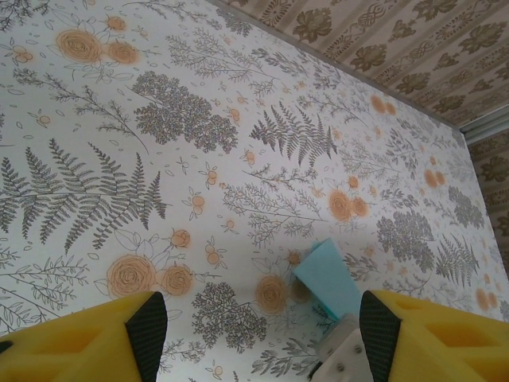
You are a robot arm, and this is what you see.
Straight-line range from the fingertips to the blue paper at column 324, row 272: 293 mm.
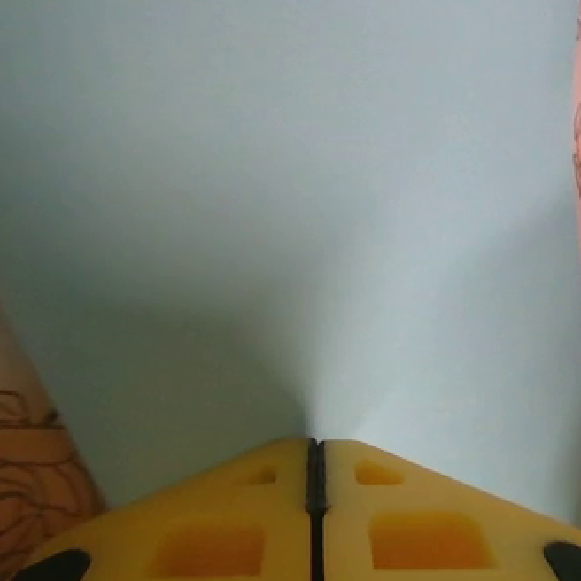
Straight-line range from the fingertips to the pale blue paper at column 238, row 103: 51 mm.
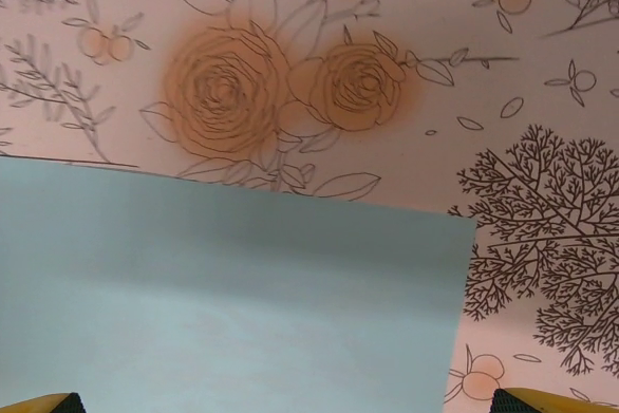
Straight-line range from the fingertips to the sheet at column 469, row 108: 99 mm.
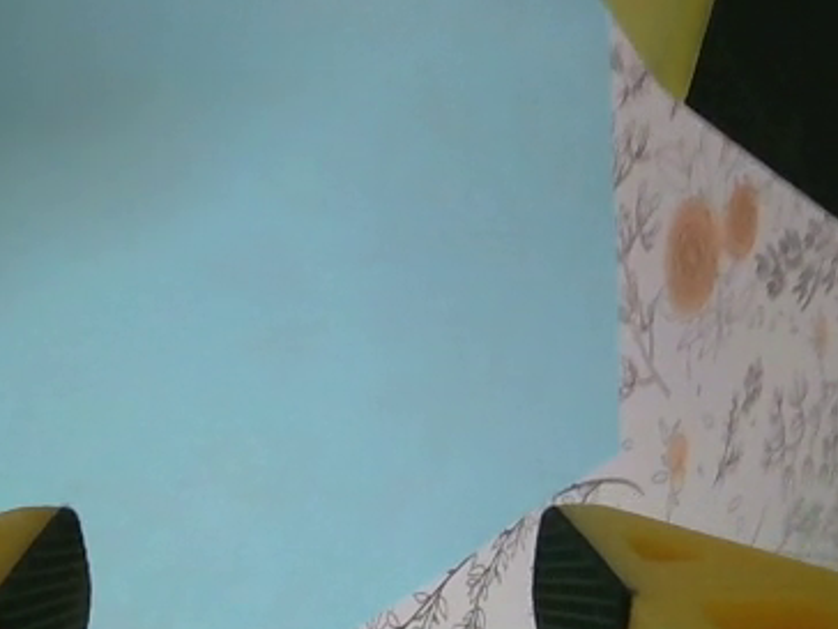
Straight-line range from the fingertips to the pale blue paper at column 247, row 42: 99 mm.
